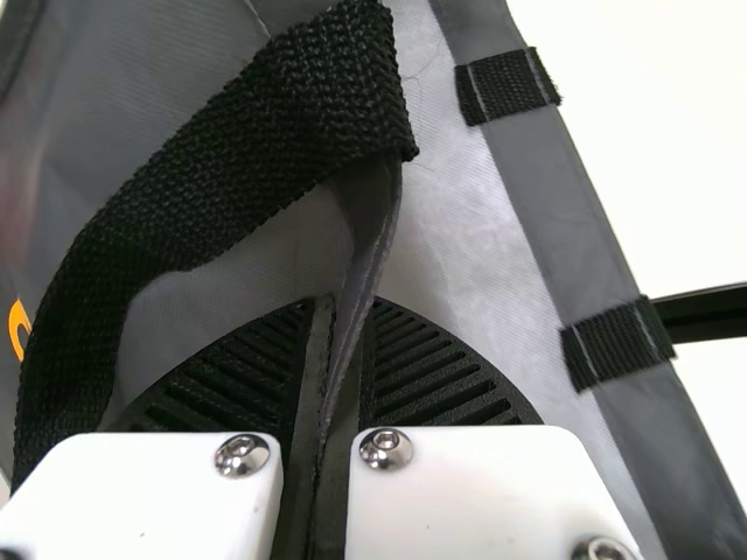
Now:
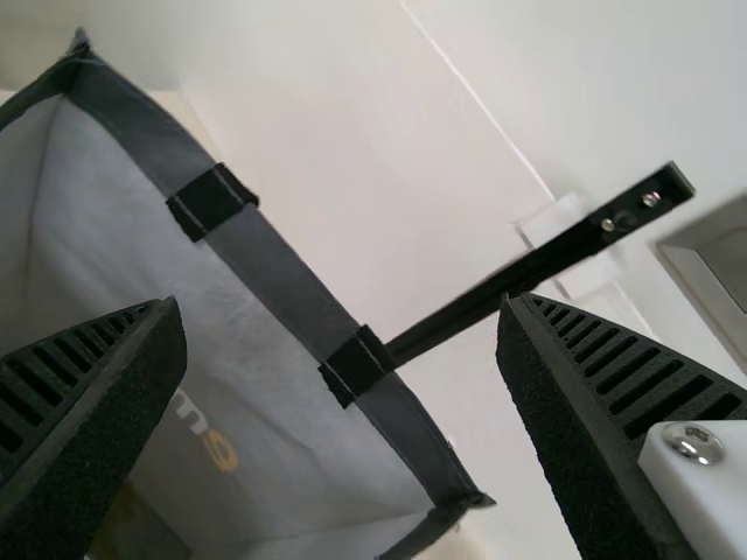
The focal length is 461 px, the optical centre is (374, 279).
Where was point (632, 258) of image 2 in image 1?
out of view
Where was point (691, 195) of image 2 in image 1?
out of view
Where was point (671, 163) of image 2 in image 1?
out of view
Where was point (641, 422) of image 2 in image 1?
on the gripper
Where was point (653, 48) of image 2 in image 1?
out of view
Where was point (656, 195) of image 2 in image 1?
out of view
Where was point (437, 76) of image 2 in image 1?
out of view
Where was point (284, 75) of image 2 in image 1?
out of view
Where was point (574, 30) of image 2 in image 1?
out of view
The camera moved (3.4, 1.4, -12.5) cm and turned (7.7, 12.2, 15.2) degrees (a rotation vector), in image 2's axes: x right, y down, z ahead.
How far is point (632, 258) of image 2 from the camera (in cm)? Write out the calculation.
Match in image 1: out of view, so can't triangulate
Estimated depth: about 61.8 cm
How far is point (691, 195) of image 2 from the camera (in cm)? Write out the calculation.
Match in image 1: out of view, so can't triangulate
Estimated depth: about 42.7 cm
